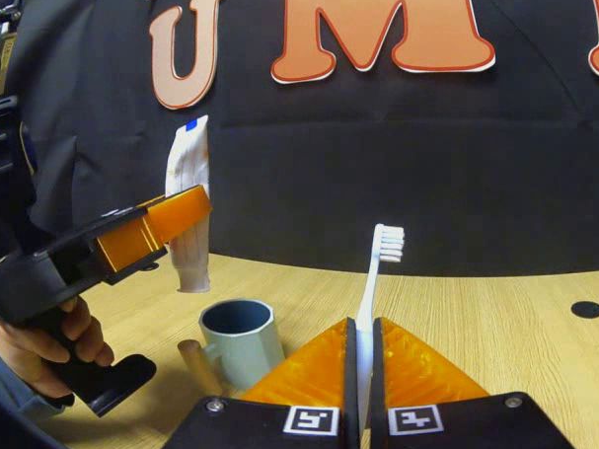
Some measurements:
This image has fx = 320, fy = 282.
- distance from the surface at <486, 91> to the surface at <252, 21>: 428 mm
- range to the surface at <279, 50>: 458 mm
- the surface at <486, 91> depth estimate: 335 mm
